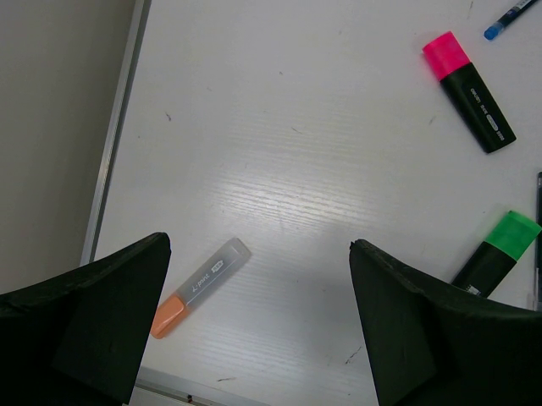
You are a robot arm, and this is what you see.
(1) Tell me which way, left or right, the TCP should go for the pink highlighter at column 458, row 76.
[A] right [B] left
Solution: A
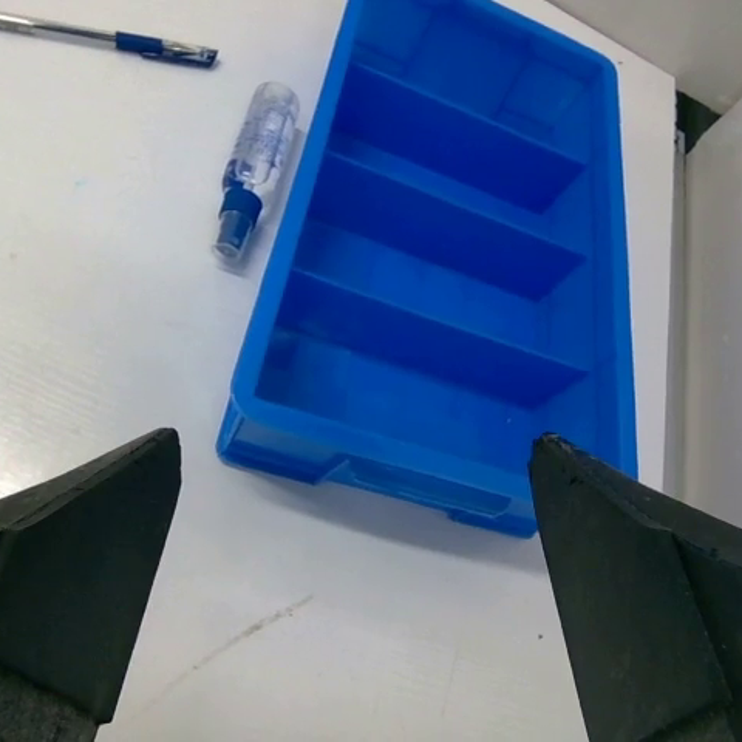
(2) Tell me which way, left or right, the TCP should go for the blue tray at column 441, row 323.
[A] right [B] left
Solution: A
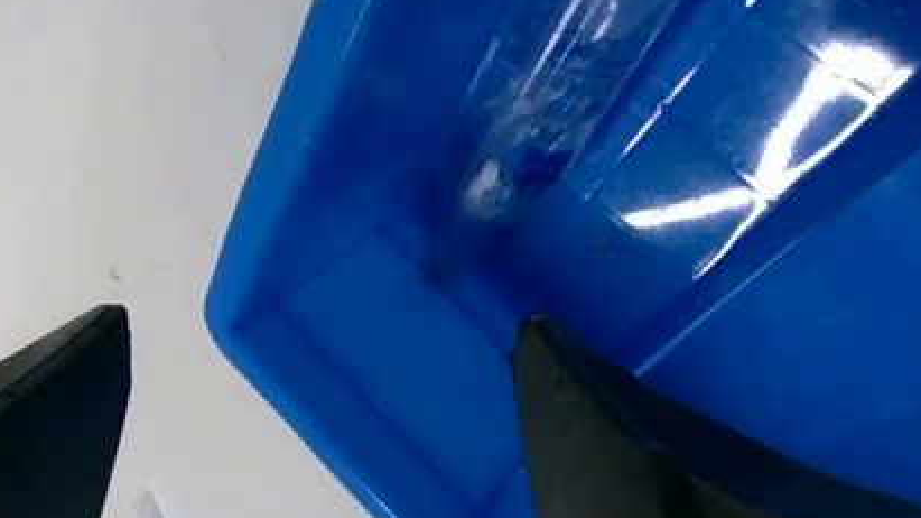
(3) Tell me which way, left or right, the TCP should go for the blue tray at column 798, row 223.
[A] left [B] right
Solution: B
